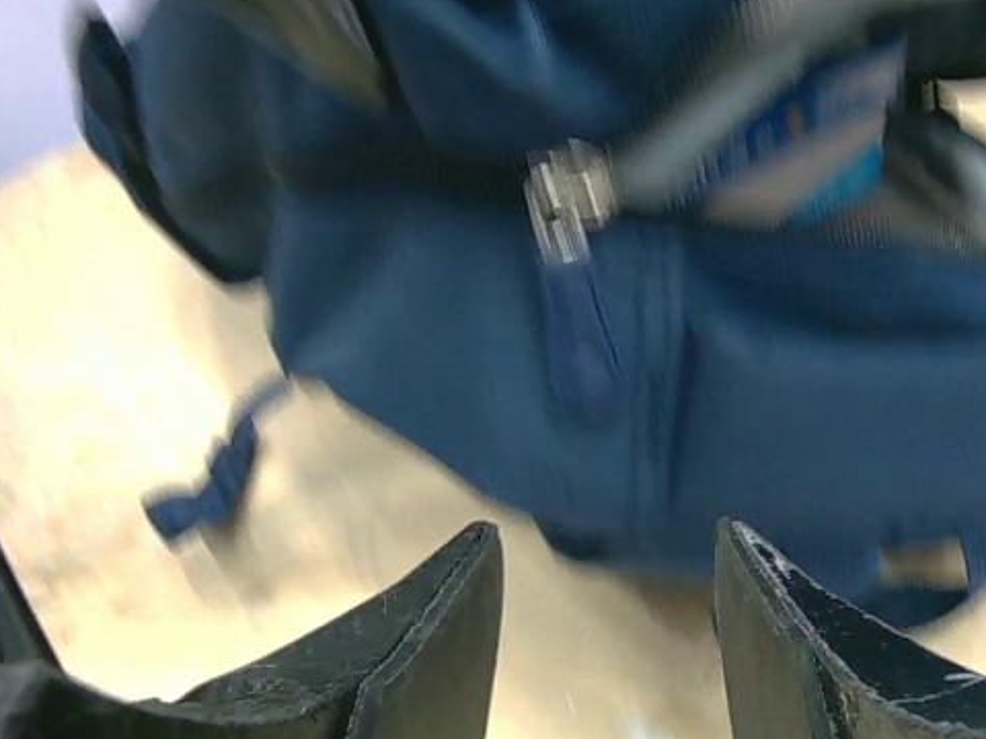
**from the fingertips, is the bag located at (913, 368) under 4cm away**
No.

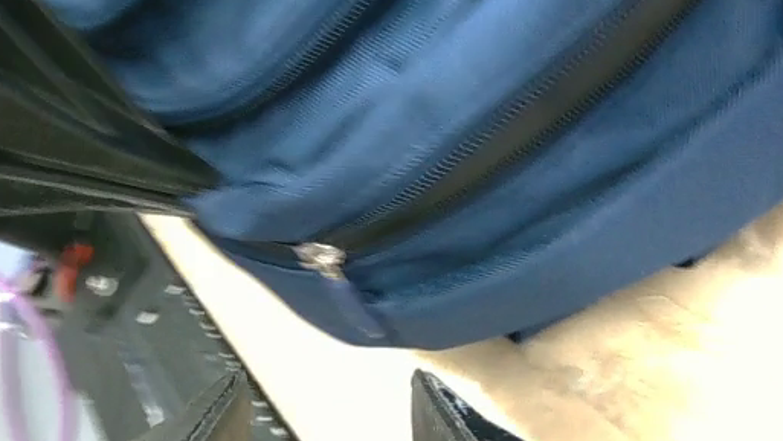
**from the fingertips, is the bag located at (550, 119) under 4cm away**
No.

